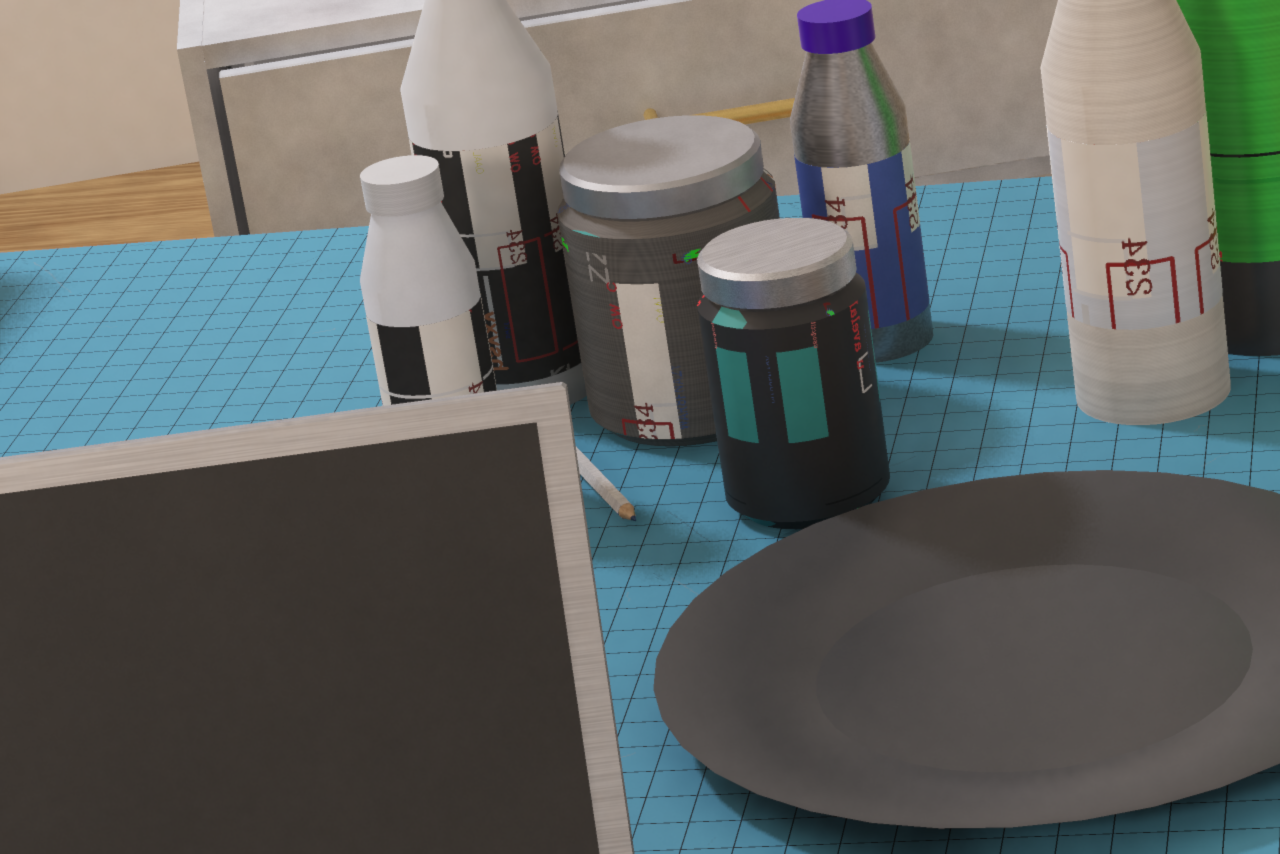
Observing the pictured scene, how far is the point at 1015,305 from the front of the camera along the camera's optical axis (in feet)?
5.351

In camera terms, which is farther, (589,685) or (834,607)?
(834,607)

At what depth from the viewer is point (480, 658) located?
1.072 meters

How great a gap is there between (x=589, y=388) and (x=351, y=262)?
0.850ft

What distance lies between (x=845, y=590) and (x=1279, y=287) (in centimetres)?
25.3

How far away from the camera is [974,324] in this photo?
1.619 meters

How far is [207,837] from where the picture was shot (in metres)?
1.083

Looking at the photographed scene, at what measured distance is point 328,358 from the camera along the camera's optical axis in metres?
1.686

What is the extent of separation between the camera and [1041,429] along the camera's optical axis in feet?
4.968

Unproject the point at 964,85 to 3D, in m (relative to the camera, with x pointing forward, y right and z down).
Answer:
(2.385, 0.197, -0.208)

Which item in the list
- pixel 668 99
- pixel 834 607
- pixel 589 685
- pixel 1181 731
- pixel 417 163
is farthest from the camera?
pixel 668 99

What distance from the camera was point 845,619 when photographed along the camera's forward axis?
1.379m

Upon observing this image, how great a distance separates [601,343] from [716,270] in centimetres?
11.9

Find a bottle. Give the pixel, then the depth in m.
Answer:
(862, 168), 1.563 m

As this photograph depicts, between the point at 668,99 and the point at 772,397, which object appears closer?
the point at 772,397

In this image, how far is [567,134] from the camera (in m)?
2.375

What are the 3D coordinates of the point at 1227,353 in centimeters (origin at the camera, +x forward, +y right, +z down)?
(151.9, 22.7, -2.8)

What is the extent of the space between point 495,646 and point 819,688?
0.285m
